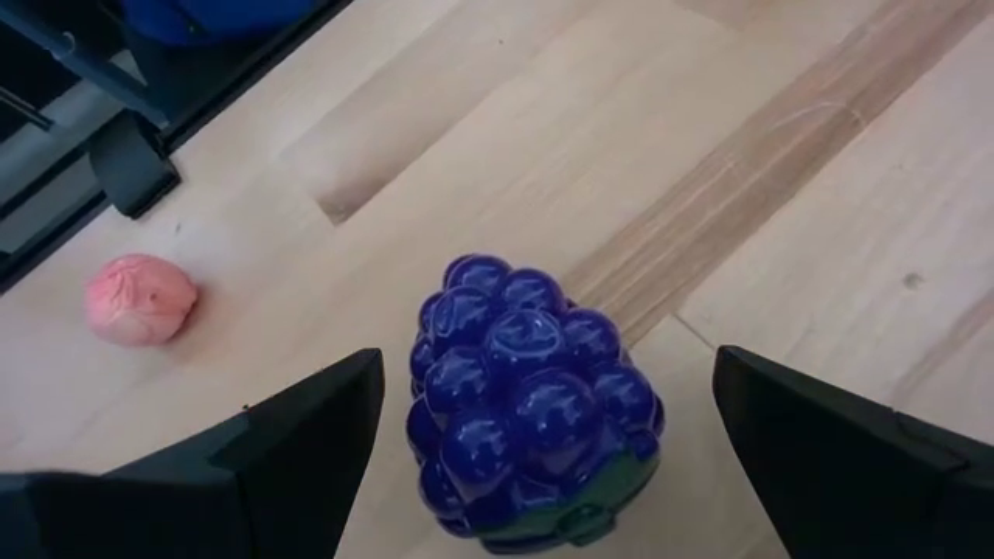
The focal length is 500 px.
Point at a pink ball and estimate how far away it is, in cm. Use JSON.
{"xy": [140, 292], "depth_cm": 15.0}
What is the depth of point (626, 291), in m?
0.127
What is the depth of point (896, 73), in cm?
13.1
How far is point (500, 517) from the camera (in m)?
0.080
